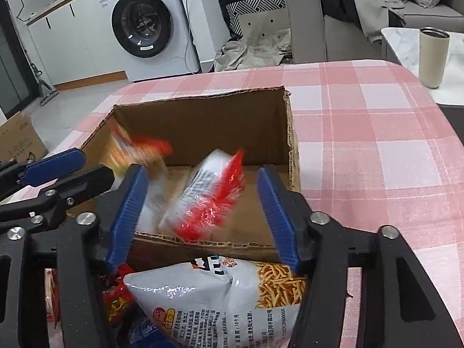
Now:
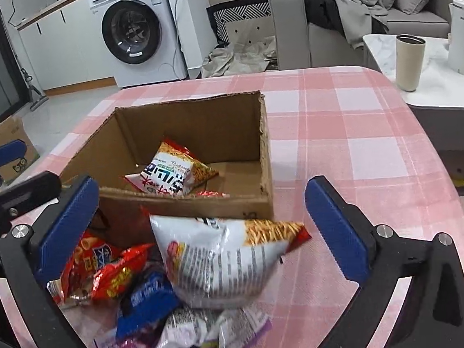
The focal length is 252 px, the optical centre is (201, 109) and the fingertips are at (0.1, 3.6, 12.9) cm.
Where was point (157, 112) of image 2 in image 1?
[161, 110]
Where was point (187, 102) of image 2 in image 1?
[197, 98]
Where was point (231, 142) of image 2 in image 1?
[251, 145]
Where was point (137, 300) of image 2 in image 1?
[134, 337]
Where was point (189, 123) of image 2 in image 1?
[202, 121]
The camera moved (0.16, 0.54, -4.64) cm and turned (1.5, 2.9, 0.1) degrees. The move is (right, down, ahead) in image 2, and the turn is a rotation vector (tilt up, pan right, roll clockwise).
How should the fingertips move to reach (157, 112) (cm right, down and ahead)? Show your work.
Match in image 1: (161, 110)
Lens distortion: small
With the camera's turn undone = (161, 110) rotated by (-1.5, -2.9, -0.1) degrees = (148, 117)
Disparity in x = 148 - 157 = -9 px, too small to triangulate
Depth ≈ 35.2 cm
Right of the camera ≈ -6.3 cm
Down from the camera ≈ 0.4 cm
Offset = (right, down, depth) - fingertips = (-6.3, 0.4, 35.2) - (0.1, 3.6, 12.9) = (-6.4, -3.2, 22.3) cm
Is that point where the fingertips would close? no
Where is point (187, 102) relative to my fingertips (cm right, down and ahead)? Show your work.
Match in image 1: (197, 98)
Lens distortion: small
With the camera's turn undone = (197, 98) rotated by (-1.5, -2.9, -0.1) degrees = (184, 105)
Disparity in x = 184 - 187 = -3 px, too small to triangulate
Depth ≈ 33.0 cm
Right of the camera = (x - centre x) · depth / focal length = (187 - 201) · 33.0 / 252 = -1.8 cm
Down from the camera = (y - centre y) · depth / focal length = (102 - 109) · 33.0 / 252 = -0.9 cm
Offset = (right, down, depth) - fingertips = (-1.8, -0.9, 33.0) - (0.1, 3.6, 12.9) = (-1.9, -4.5, 20.1) cm
Is that point where the fingertips would close? no
